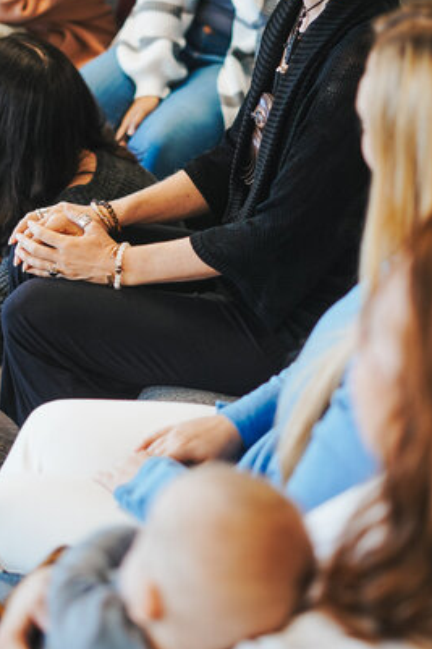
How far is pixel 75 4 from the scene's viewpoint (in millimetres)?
2848

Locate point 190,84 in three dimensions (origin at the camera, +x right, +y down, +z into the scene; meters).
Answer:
(-0.07, -0.64, 2.67)

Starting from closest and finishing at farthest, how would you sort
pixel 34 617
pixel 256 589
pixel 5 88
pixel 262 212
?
pixel 256 589 < pixel 34 617 < pixel 262 212 < pixel 5 88

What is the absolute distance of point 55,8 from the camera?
2.80 m

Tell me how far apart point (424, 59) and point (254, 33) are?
1604mm

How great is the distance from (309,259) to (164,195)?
1.27 ft

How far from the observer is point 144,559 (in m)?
0.79

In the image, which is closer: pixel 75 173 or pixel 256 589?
pixel 256 589

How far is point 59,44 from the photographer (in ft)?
9.36

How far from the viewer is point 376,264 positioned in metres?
1.02

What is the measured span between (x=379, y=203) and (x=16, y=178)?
3.73ft

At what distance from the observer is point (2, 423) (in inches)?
75.6

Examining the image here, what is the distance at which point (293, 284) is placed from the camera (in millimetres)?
1651

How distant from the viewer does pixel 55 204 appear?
188cm

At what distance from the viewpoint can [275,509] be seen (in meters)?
0.77

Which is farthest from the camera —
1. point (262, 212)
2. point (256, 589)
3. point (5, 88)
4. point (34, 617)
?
point (5, 88)

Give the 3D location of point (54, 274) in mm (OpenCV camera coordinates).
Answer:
(-282, -88, 1743)

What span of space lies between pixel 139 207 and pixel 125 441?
1.99 feet

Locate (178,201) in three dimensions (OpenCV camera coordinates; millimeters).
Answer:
(-71, -236, 1910)

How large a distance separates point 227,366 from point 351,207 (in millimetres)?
334

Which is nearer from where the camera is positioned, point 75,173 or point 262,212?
point 262,212

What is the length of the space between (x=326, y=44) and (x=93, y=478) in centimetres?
79

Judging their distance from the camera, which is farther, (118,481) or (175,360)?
(175,360)
